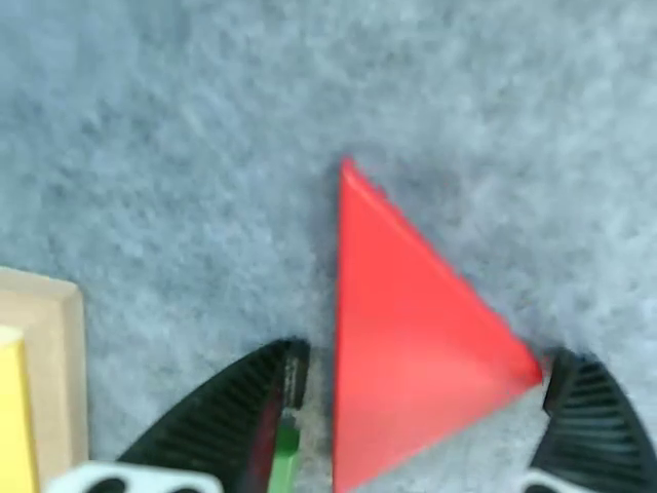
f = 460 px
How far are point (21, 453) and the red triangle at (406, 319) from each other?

It comes to 4.4 inches.

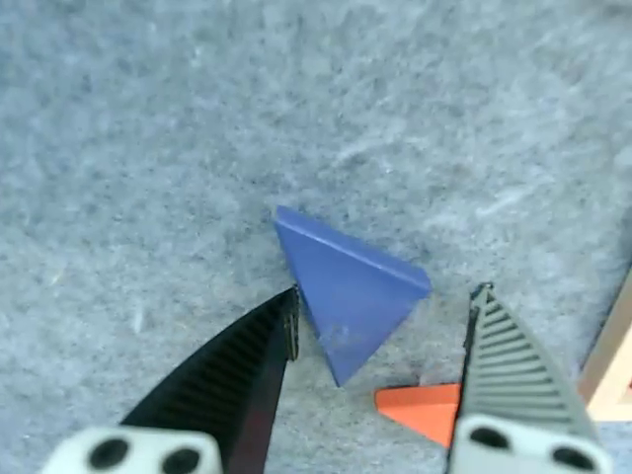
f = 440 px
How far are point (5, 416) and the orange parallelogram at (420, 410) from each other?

It comes to 6.0 inches.

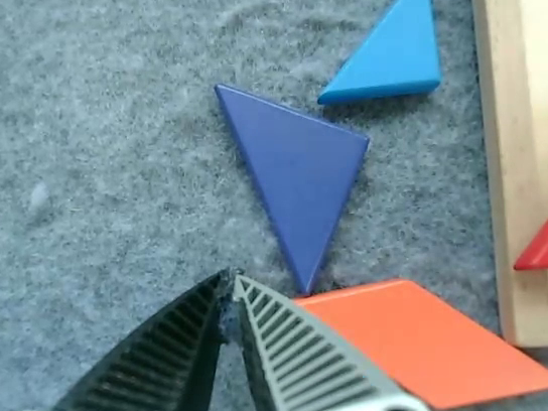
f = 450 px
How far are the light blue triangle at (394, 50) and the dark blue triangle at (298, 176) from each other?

It comes to 1.7 inches.

